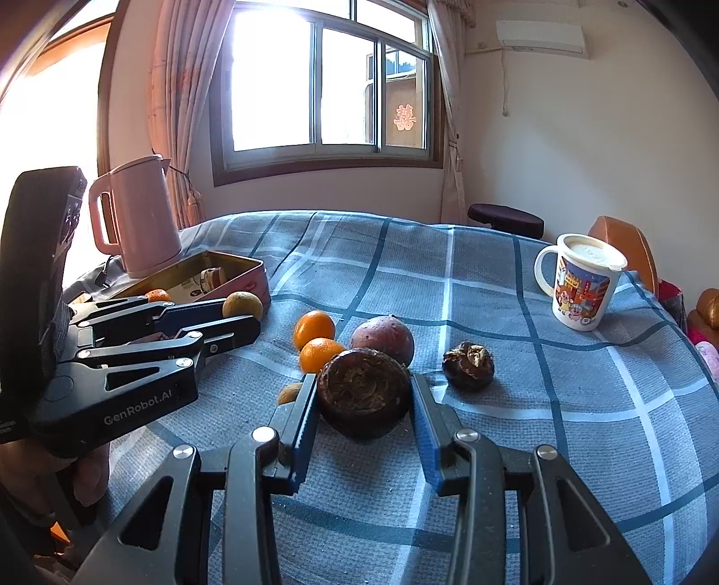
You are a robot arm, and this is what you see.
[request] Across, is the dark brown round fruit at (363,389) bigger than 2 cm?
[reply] Yes
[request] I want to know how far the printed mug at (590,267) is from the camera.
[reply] 21.9 cm
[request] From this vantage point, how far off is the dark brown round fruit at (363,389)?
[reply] 10.4 cm
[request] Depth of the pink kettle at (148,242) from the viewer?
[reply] 39.9 cm
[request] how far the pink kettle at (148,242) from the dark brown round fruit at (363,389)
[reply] 52.9 cm
